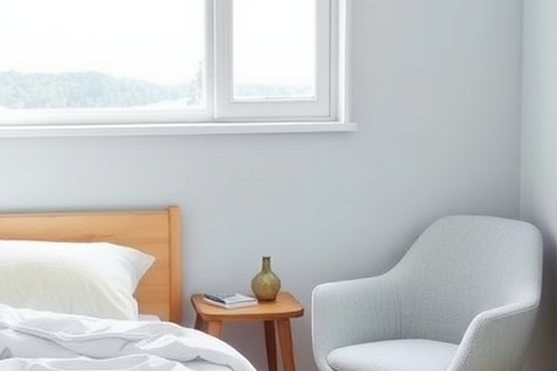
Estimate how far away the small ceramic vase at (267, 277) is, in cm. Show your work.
Opposite edges: (266, 256), (266, 302)
Physical span ≈ 14.7 cm
Span in pixels = 302 - 256 = 46 px
Focal length ≈ 1450 px
Depth = focal length × physical span / span in pixels = 1450 × 14.7 / 46 = 463.4 cm
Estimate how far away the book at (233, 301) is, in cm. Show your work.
Opposite edges: (204, 301), (256, 299)
Physical span ≈ 16.3 cm
Span in pixels = √((256 - 204)² + (301 - 299)²) = 52 px
Depth = focal length × physical span / span in pixels = 1450 × 16.3 / 52 = 454.5 cm
